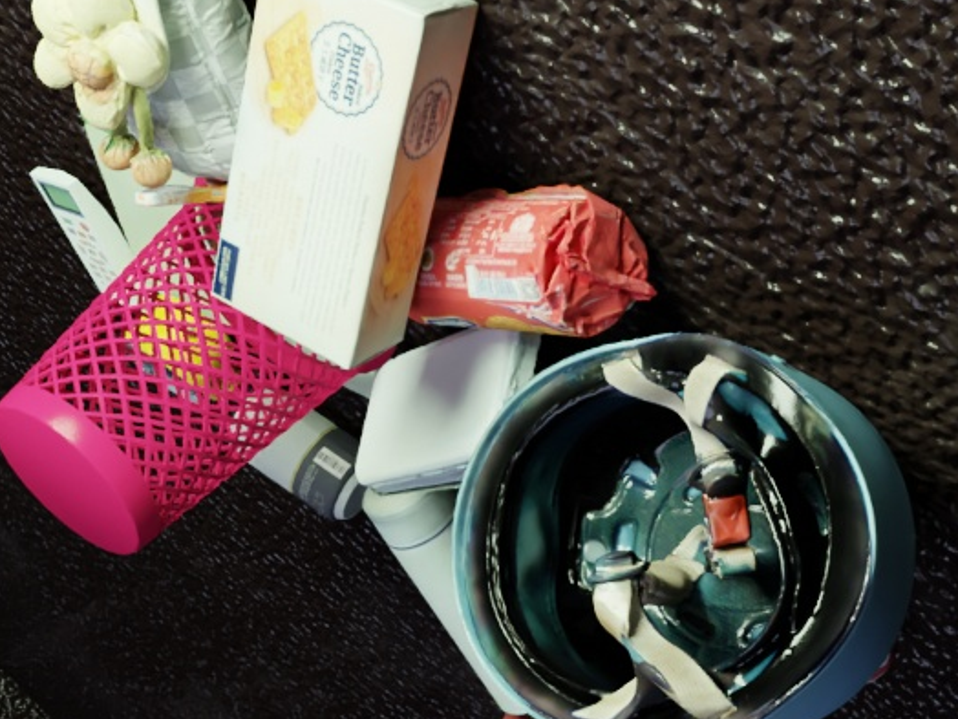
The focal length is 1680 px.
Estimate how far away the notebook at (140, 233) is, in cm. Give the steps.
Opposite edges: (102, 173), (370, 396)
Real span across the view ≈ 25.4 cm
Span in pixels = sqrt((370 - 102)^2 + (396 - 173)^2) = 349 px
Depth = focal length * real span / span in pixels = 1680 * 25.4 / 349 = 122.3 cm
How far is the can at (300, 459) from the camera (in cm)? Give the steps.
Opposite edges: (269, 445), (361, 509)
Real span across the view ≈ 8.9 cm
Span in pixels = sqrt((361 - 269)^2 + (509 - 445)^2) = 112 px
Depth = focal length * real span / span in pixels = 1680 * 8.9 / 112 = 133.5 cm
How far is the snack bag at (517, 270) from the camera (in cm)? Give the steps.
Opposite edges: (419, 267), (654, 289)
Real span across the view ≈ 13.3 cm
Span in pixels = sqrt((654 - 419)^2 + (289 - 267)^2) = 236 px
Depth = focal length * real span / span in pixels = 1680 * 13.3 / 236 = 94.7 cm
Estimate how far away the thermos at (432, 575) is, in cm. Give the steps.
Opposite edges: (367, 490), (522, 713)
Real span across the view ≈ 21.2 cm
Span in pixels = sqrt((522 - 367)^2 + (713 - 490)^2) = 272 px
Depth = focal length * real span / span in pixels = 1680 * 21.2 / 272 = 130.9 cm
